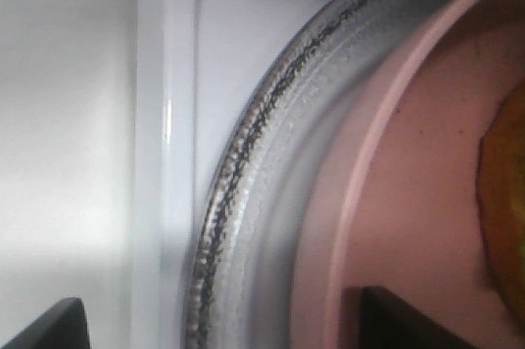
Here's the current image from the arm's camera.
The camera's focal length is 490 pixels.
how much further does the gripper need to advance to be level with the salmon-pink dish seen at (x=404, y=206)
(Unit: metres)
Roughly 0.025 metres.
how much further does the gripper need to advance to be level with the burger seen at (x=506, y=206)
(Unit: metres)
Roughly 0.019 metres.
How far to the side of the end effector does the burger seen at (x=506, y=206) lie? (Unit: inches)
I'd say 3.0 inches to the right.
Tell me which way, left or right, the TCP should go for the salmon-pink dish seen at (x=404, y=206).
For the salmon-pink dish seen at (x=404, y=206), it's right.
